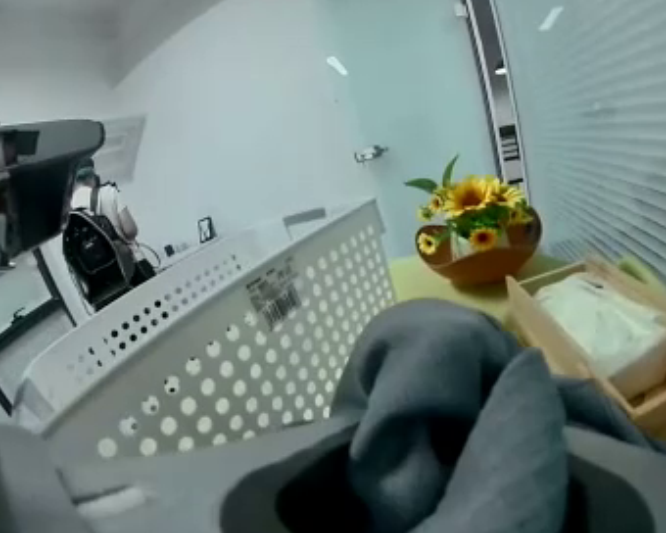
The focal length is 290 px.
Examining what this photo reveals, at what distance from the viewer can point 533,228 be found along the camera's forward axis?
16.87 inches

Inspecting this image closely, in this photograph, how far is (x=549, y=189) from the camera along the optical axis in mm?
669

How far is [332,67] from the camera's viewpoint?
1878 mm

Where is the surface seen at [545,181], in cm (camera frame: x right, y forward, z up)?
(60.0, 68.9, 26.0)

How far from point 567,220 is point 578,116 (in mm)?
287

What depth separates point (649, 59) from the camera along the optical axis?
0.563ft

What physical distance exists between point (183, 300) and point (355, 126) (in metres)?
1.889

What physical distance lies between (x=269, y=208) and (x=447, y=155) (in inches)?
58.63

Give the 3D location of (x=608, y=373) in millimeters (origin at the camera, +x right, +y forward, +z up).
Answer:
(211, 158, -90)

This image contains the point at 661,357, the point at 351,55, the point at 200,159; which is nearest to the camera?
the point at 661,357

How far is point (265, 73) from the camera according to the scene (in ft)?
6.827

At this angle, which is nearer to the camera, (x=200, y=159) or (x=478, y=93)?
(x=478, y=93)

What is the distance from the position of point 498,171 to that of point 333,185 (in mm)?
1194

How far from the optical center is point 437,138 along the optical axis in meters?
1.785

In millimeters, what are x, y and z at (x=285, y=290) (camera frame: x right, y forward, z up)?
(-36, 231, -18)

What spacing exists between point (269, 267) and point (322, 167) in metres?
2.116

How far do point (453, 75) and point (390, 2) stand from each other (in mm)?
652

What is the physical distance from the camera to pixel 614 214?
0.352 m

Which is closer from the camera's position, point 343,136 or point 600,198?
point 600,198

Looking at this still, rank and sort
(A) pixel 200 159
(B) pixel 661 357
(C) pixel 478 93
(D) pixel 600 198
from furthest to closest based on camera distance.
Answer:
(A) pixel 200 159, (C) pixel 478 93, (D) pixel 600 198, (B) pixel 661 357

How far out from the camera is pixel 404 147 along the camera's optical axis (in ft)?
6.246

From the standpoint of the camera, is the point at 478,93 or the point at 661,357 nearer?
the point at 661,357

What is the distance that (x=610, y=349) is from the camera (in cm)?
16.7
